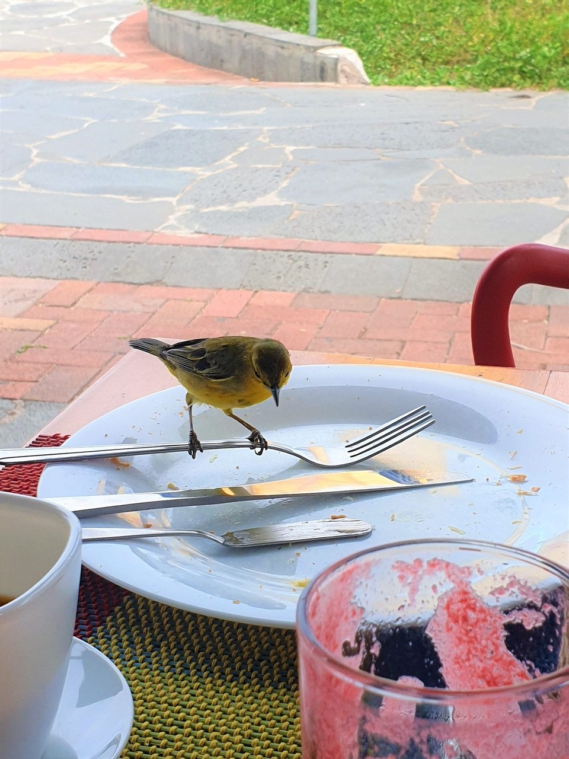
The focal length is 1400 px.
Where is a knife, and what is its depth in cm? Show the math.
Pixel: (261, 491)
Edges: (48, 500), (470, 479)
Apparent span = √((470 − 48)² + (500 − 479)²) = 423 px
Physical span ≈ 18.6 cm
Distance from the camera = focal length × physical span ÷ apparent span = 1400 × 18.6 ÷ 423 = 61.6 cm
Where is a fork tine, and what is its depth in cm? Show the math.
Pixel: (390, 440)
Edges: (352, 458), (435, 420)
Apparent span = √((435 − 352)² + (458 − 420)²) = 91 px
Physical span ≈ 4.4 cm
Distance from the camera = focal length × physical span ÷ apparent span = 1400 × 4.4 ÷ 91 = 67.7 cm
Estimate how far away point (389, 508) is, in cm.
62.5
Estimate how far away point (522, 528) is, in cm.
61.5
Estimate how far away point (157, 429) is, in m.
0.708
